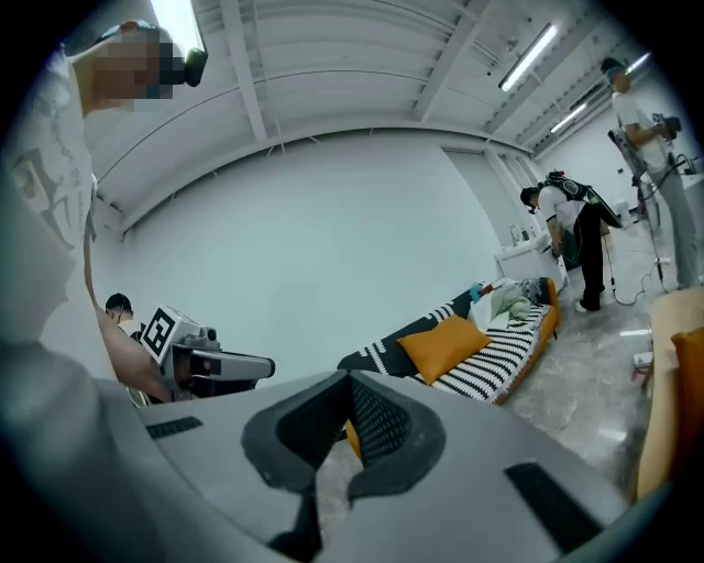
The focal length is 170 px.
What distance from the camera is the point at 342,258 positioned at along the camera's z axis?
127.6 cm

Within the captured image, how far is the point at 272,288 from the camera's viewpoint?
3.818 ft

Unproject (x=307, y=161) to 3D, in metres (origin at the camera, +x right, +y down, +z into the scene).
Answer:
(-0.441, -1.216, 1.398)

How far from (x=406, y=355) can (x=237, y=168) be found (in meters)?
2.293

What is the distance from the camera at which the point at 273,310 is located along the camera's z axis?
3.737 ft

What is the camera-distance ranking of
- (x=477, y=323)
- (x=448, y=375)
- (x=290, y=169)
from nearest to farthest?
(x=448, y=375)
(x=477, y=323)
(x=290, y=169)

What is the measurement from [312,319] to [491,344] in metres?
1.208

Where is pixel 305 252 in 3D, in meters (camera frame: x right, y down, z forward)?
(-0.361, -0.246, 1.243)

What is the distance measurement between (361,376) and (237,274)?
1.382 metres

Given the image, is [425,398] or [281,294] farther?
[281,294]

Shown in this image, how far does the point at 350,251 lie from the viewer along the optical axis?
4.248ft

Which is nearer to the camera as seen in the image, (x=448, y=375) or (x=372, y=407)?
(x=372, y=407)

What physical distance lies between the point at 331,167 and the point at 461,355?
1861 millimetres

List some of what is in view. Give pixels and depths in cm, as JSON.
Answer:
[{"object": "sofa pillow", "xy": [446, 344], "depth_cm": 92.0}]

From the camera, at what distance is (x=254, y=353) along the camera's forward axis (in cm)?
106.4

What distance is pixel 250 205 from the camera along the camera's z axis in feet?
4.094

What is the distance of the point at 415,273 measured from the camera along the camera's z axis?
1.343m

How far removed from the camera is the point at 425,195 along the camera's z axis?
4.950ft
